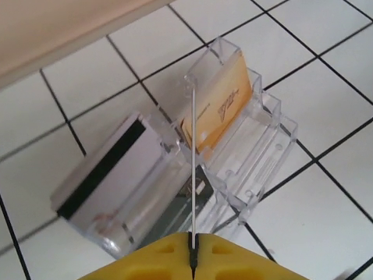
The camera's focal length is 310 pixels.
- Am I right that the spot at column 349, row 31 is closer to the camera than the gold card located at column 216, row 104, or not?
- No
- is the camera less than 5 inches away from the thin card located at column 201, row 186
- No
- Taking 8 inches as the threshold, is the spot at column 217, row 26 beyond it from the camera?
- Yes
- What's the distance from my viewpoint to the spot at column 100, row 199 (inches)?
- 8.7 inches
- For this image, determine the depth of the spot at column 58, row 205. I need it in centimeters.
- 20.1 centimeters
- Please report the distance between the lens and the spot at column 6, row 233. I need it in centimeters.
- 31.2 centimeters
